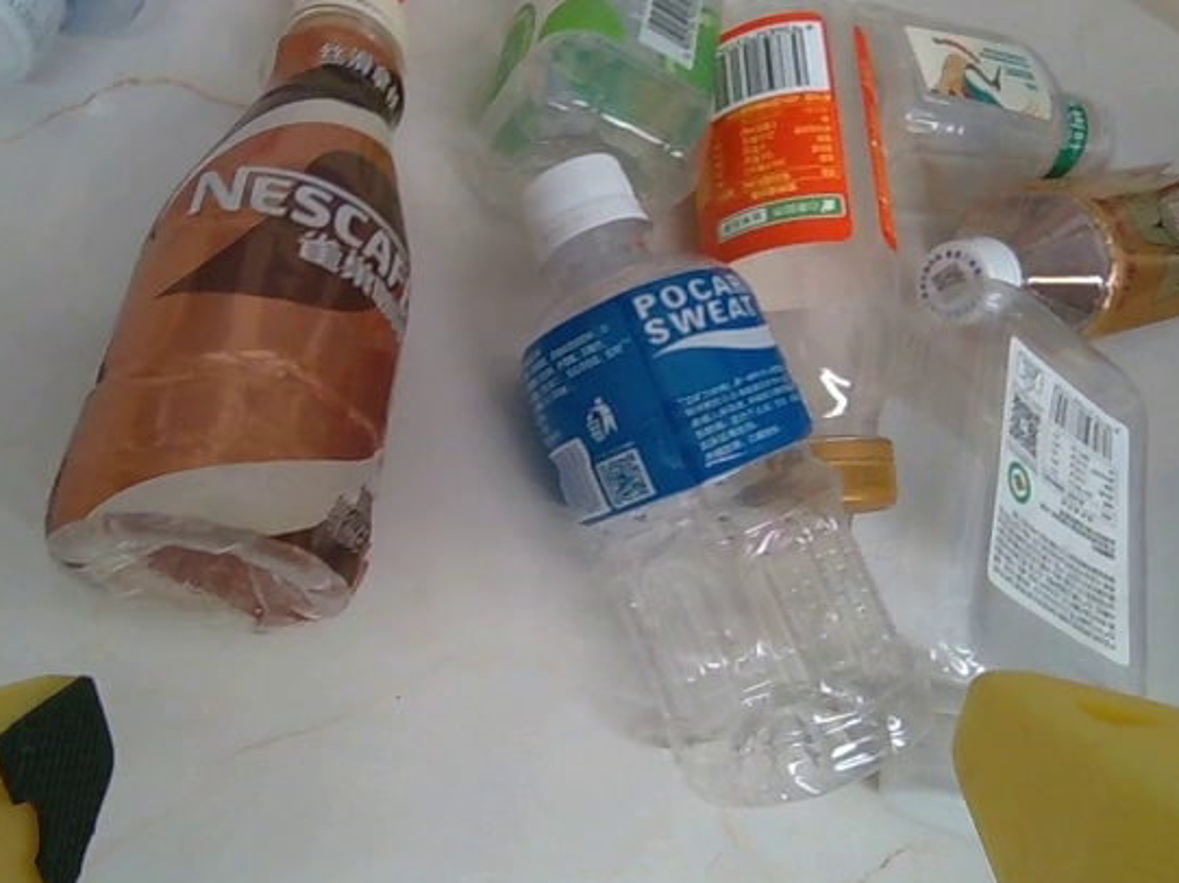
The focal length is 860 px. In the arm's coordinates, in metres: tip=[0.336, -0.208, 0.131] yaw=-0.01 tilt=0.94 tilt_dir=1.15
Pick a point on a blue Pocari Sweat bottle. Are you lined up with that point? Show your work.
Blue Pocari Sweat bottle: at (671, 412)
Spot straight below the gripper: (281, 730)
Error right in the picture ≈ 0.066 m
Error up in the picture ≈ 0.066 m
Picture right, in the arm's axes = (cos(yaw), sin(yaw)) = (cos(-0.01), sin(-0.01)) = (1.000, -0.010)
Picture up, in the arm's axes = (-sin(yaw), cos(yaw)) = (0.010, 1.000)
Move = error right × picture right + error up × picture up = 0.066 × (1.000, -0.010) + 0.066 × (0.010, 1.000) = (0.067, 0.065) m
Goal = tip + move = (0.336, -0.208) + (0.067, 0.065) = (0.403, -0.143) m
Length of the move = √(0.067² + 0.065²) = 0.093 m
Lined up (within 0.02 m)? 0.093 ≥ 0.02, so no
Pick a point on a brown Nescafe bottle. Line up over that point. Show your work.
Brown Nescafe bottle: at (216, 486)
Spot straight below the gripper: (281, 730)
Error right in the picture ≈ -0.028 m
Error up in the picture ≈ 0.036 m
Picture right, in the arm's axes = (cos(yaw), sin(yaw)) = (cos(-0.01), sin(-0.01)) = (1.000, -0.010)
Picture up, in the arm's axes = (-sin(yaw), cos(yaw)) = (0.010, 1.000)
Move = error right × picture right + error up × picture up = -0.028 × (1.000, -0.010) + 0.036 × (0.010, 1.000) = (-0.028, 0.036) m
Goal = tip + move = (0.336, -0.208) + (-0.028, 0.036) = (0.308, -0.172) m
Length of the move = √((-0.028)² + 0.036²) = 0.046 m
Lined up before the move (within 0.02 m)? 0.046 ≥ 0.02, so no
